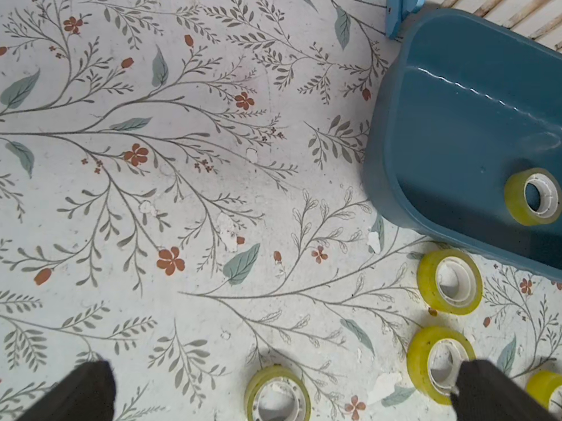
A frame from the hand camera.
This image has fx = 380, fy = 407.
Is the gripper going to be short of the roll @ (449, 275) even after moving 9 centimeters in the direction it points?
yes
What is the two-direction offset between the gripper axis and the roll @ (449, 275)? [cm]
12.5 centimeters to the right / 12.9 centimeters down
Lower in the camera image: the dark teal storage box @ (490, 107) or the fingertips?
the fingertips
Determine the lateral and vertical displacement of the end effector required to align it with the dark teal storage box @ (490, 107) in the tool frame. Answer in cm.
18.4 centimeters to the right / 2.9 centimeters down
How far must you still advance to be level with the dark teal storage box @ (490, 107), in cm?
28.2 centimeters
